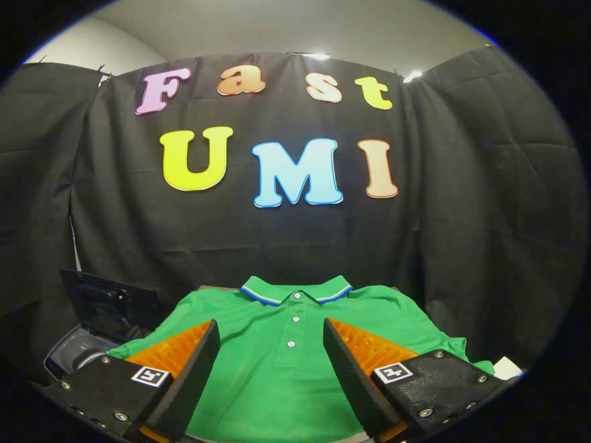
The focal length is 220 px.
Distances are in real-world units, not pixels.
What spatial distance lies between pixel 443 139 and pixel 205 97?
109.5cm

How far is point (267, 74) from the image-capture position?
82.8 cm

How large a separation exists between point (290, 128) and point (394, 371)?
37.04 inches

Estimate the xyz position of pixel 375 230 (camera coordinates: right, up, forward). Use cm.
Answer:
(33.3, -3.8, 86.8)

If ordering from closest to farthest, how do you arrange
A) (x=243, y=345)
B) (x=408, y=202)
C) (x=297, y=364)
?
(x=297, y=364)
(x=243, y=345)
(x=408, y=202)

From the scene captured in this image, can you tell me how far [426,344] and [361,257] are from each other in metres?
0.709

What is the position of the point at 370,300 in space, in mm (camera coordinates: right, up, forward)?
(108, -125, 277)

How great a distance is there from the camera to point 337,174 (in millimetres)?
853

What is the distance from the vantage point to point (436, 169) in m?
0.797

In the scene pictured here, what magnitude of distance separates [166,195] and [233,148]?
0.358 metres

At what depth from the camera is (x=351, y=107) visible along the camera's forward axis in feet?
2.842

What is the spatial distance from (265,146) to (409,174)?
25.38 inches

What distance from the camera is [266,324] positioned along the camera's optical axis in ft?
0.769

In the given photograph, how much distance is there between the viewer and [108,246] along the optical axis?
68.3cm

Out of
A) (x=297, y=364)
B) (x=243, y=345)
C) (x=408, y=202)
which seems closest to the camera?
(x=297, y=364)

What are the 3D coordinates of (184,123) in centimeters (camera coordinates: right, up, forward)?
(-47.6, 50.9, 79.4)

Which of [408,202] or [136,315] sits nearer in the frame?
[136,315]

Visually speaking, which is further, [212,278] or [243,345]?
[212,278]

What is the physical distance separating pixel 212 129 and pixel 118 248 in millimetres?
724

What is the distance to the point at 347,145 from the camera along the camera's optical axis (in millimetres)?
858

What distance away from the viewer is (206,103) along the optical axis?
2.652 ft

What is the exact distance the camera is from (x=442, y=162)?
2.516 ft
